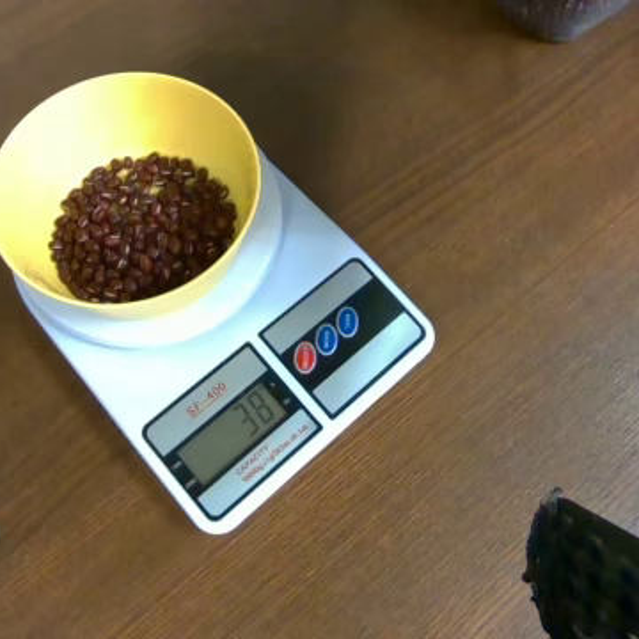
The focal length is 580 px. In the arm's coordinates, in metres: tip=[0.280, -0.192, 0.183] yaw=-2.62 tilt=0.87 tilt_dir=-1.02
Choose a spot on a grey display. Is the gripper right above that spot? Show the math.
Grey display: pixel (208, 453)
Where the gripper would land: (283, 553)
Offset right in the picture ≈ -0.034 m
Offset up in the picture ≈ 0.043 m
Picture right, in the arm's axes = (cos(yaw), sin(yaw)) = (cos(-2.62), sin(-2.62)) = (-0.867, -0.498)
Picture up, in the arm's axes = (-sin(yaw), cos(yaw)) = (0.498, -0.867)
Move = offset right * picture right + offset up * picture up = -0.034 * (-0.867, -0.498) + 0.043 * (0.498, -0.867) = (0.051, -0.020) m
New position = tip + move = (0.280, -0.192) + (0.051, -0.020) = (0.331, -0.212) m
Length of the move = sqrt(0.051^2 + (-0.020)^2) = 0.055 m
Lined up (within 0.02 m)? 0.055 >= 0.02, so no
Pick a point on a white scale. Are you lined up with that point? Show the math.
White scale: pixel (231, 382)
Where the gripper would land: (283, 553)
Offset right in the picture ≈ -0.025 m
Offset up in the picture ≈ 0.078 m
Picture right, in the arm's axes = (cos(yaw), sin(yaw)) = (cos(-2.62), sin(-2.62)) = (-0.867, -0.498)
Picture up, in the arm's axes = (-sin(yaw), cos(yaw)) = (0.498, -0.867)
Move = offset right * picture right + offset up * picture up = -0.025 * (-0.867, -0.498) + 0.078 * (0.498, -0.867) = (0.061, -0.055) m
New position = tip + move = (0.280, -0.192) + (0.061, -0.055) = (0.341, -0.247) m
Length of the move = sqrt(0.061^2 + (-0.055)^2) = 0.082 m
Lined up (within 0.02 m)? 0.082 >= 0.02, so no
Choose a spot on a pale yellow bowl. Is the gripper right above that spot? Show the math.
Pale yellow bowl: pixel (125, 114)
Where the gripper would land: (283, 553)
Offset right in the picture ≈ -0.077 m
Offset up in the picture ≈ 0.201 m
Picture right, in the arm's axes = (cos(yaw), sin(yaw)) = (cos(-2.62), sin(-2.62)) = (-0.867, -0.498)
Picture up, in the arm's axes = (-sin(yaw), cos(yaw)) = (0.498, -0.867)
Move = offset right * picture right + offset up * picture up = -0.077 * (-0.867, -0.498) + 0.201 * (0.498, -0.867) = (0.167, -0.136) m
New position = tip + move = (0.280, -0.192) + (0.167, -0.136) = (0.447, -0.328) m
Length of the move = sqrt(0.167^2 + (-0.136)^2) = 0.215 m
Lined up (within 0.02 m)? 0.215 >= 0.02, so no
